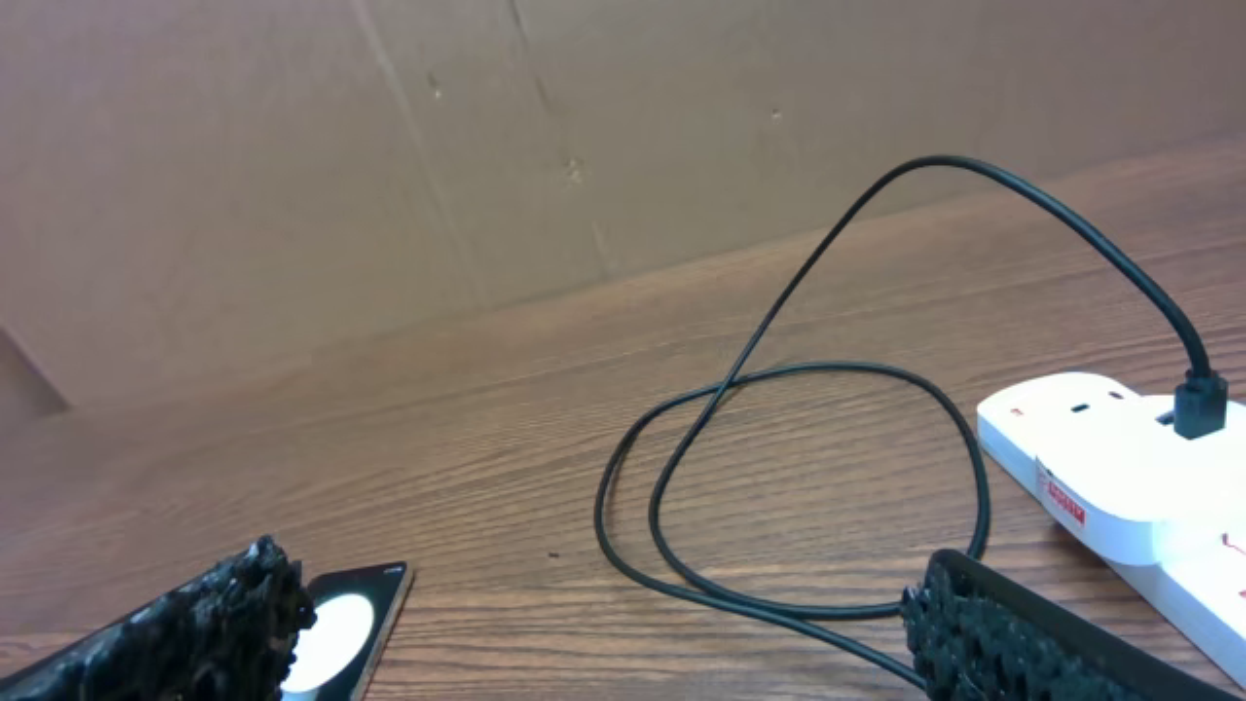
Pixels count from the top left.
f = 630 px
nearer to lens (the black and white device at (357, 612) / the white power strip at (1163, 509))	white power strip
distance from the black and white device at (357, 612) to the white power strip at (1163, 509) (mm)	365
